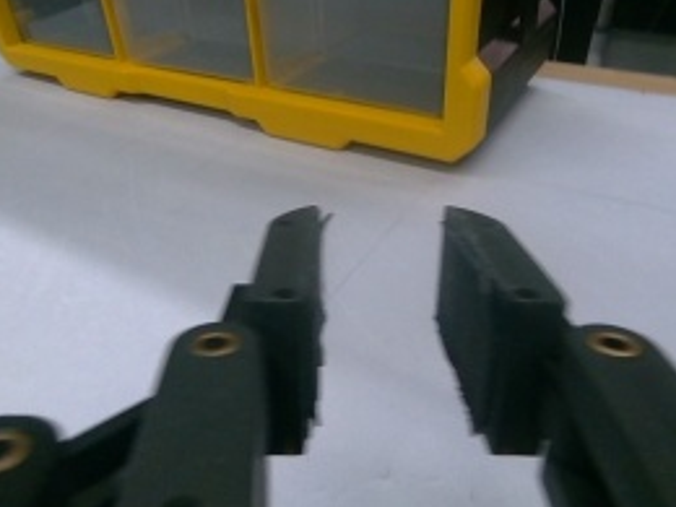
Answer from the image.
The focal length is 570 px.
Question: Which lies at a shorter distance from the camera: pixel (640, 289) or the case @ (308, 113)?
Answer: From the camera's viewpoint, the closer of pixel (640, 289) and the case @ (308, 113) is pixel (640, 289).

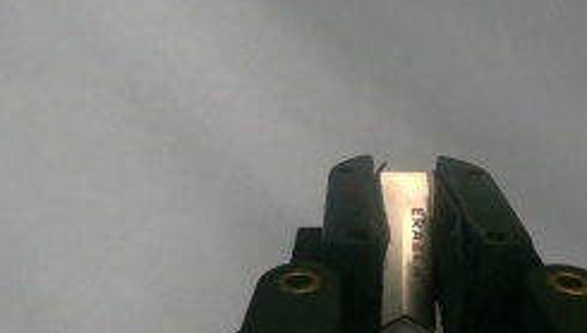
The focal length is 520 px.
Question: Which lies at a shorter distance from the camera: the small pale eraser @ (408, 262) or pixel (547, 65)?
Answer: From the camera's viewpoint, the closer of the small pale eraser @ (408, 262) and pixel (547, 65) is the small pale eraser @ (408, 262).

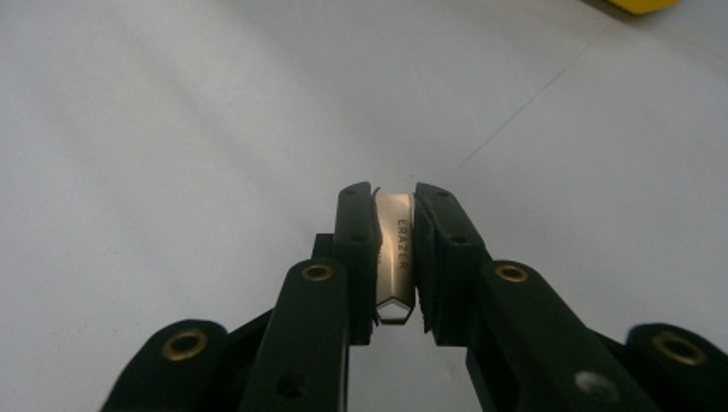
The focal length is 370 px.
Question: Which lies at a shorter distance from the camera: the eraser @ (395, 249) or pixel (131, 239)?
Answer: From the camera's viewpoint, the closer of the eraser @ (395, 249) and pixel (131, 239) is the eraser @ (395, 249).

